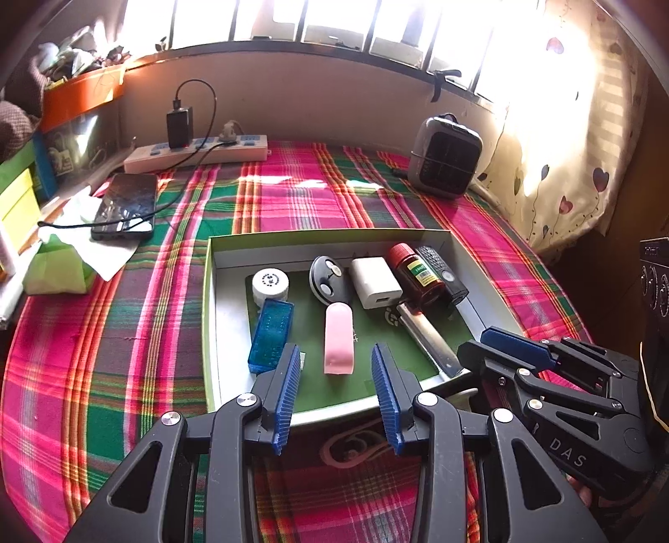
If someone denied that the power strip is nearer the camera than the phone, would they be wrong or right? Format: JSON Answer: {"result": "right"}
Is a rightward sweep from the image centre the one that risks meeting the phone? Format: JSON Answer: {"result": "no"}
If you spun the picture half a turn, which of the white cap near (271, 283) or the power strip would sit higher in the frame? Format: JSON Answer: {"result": "the white cap"}
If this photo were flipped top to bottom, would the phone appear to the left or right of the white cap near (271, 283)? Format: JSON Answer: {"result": "left"}
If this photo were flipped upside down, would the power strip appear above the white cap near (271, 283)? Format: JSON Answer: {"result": "no"}
